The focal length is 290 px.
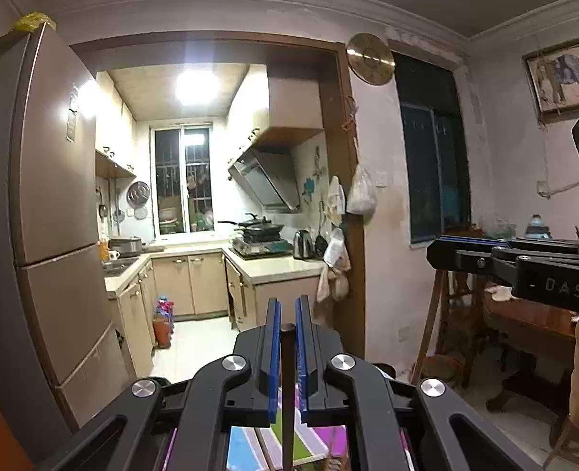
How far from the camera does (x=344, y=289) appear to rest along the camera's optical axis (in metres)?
1.631

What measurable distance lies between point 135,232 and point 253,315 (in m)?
2.113

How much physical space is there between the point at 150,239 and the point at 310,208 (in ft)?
6.756

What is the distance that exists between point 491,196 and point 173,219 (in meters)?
3.373

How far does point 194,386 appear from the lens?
69mm

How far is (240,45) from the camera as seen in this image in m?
1.312

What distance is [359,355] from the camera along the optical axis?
1.682 metres

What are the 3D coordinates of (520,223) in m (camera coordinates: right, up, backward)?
(1.787, 0.076, -1.757)

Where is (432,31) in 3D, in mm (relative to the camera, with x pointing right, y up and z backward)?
(1105, 1545, -1650)

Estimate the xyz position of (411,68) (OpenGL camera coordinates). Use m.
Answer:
(0.905, 1.221, -1.774)

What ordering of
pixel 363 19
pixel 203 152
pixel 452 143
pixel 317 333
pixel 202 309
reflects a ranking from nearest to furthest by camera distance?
pixel 317 333
pixel 363 19
pixel 452 143
pixel 202 309
pixel 203 152

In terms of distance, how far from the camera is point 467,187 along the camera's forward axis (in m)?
2.052

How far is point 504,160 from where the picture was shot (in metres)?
1.819

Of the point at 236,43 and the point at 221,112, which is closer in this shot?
the point at 236,43

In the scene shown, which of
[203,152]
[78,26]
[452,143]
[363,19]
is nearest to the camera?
[78,26]

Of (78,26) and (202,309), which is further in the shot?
(202,309)

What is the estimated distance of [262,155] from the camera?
2.257 metres

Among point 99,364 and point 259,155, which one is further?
point 259,155

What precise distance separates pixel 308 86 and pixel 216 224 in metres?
2.283

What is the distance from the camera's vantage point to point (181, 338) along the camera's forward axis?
8.441 ft

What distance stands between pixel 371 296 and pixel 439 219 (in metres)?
0.819

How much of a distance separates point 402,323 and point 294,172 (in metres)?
1.429

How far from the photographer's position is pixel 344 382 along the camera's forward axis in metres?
0.073
